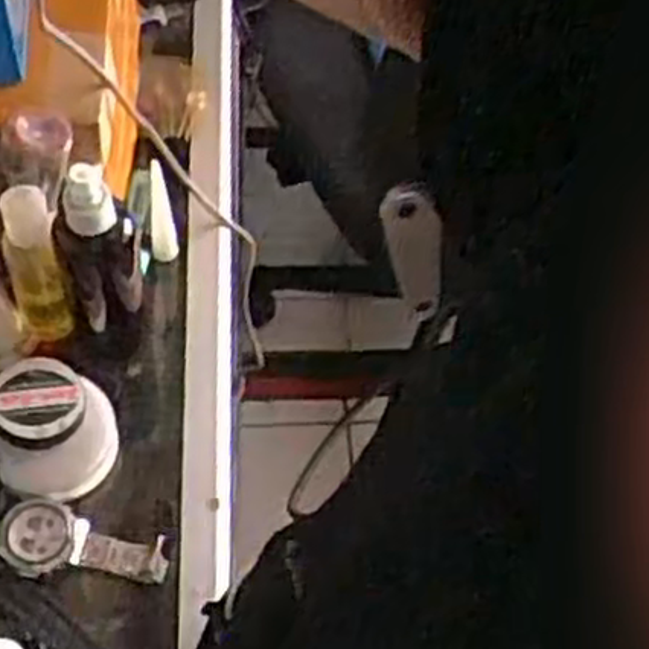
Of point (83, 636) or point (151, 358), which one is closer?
point (83, 636)

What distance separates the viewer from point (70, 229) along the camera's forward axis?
62.8 centimetres

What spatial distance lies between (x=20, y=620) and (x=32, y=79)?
329mm

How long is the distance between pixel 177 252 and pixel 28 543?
0.23 metres

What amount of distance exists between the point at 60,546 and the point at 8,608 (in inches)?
1.87

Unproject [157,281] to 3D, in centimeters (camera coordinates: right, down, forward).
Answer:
(-11.6, -3.0, 76.4)

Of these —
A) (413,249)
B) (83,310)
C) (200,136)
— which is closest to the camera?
(83,310)

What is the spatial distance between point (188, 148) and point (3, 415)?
0.922 feet

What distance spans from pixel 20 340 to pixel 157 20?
0.991 feet

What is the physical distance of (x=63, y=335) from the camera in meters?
0.74

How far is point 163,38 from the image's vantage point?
0.89 metres

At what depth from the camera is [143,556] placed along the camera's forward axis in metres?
0.67

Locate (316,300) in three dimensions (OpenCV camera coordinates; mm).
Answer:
(-14, -36, 1705)

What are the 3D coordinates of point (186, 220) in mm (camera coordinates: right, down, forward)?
(-96, -73, 770)

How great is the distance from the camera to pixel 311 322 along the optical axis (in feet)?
5.67

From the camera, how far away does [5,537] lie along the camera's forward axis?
65.8 cm

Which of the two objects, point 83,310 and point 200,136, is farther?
point 200,136

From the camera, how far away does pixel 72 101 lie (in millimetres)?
694

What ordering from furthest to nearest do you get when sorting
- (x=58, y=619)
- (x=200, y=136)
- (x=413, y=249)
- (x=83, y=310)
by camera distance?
(x=413, y=249), (x=200, y=136), (x=83, y=310), (x=58, y=619)

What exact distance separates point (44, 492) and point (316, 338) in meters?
1.07

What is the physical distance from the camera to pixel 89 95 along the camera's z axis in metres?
0.69

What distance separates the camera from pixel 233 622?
572mm
